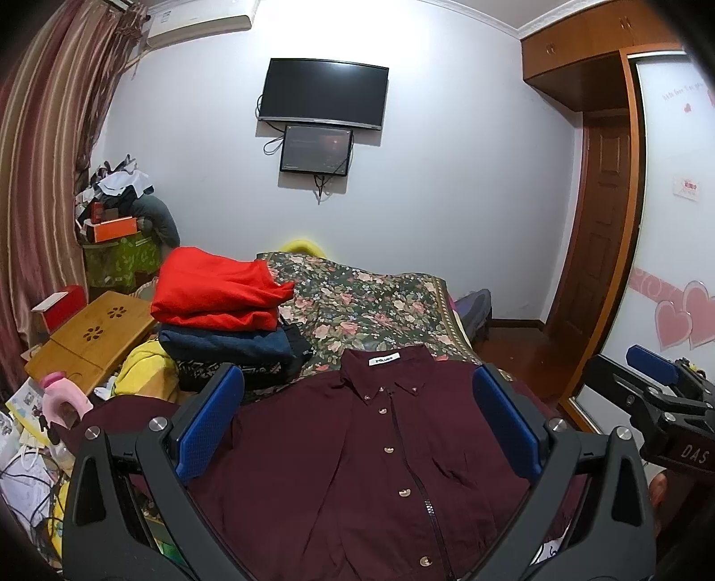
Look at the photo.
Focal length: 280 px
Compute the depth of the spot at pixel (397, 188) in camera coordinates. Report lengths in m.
~1.624 m
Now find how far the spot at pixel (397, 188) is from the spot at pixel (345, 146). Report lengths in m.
~0.421 m
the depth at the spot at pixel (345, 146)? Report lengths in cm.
~142.7 cm
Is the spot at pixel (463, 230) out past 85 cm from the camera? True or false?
true
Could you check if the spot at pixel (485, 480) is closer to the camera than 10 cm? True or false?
false
